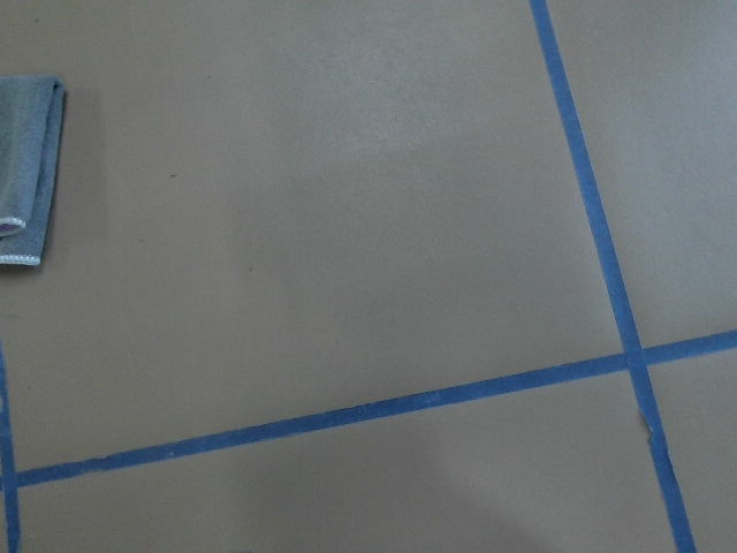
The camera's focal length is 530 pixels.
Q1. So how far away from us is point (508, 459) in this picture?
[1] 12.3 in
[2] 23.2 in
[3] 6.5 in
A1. [1] 12.3 in

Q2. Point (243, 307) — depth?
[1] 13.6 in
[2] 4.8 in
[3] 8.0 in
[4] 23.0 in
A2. [1] 13.6 in

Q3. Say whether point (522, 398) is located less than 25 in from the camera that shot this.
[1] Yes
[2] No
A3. [1] Yes

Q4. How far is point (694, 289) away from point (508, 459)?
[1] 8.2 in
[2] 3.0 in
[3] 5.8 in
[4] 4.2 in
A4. [3] 5.8 in

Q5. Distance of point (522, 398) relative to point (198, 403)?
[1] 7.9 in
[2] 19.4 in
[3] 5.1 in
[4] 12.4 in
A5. [1] 7.9 in

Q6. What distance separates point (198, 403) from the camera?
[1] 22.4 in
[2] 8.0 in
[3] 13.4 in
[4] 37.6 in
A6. [3] 13.4 in

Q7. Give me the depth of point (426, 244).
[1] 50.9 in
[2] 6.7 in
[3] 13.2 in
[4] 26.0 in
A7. [3] 13.2 in

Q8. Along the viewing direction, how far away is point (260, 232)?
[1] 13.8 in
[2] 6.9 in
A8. [1] 13.8 in

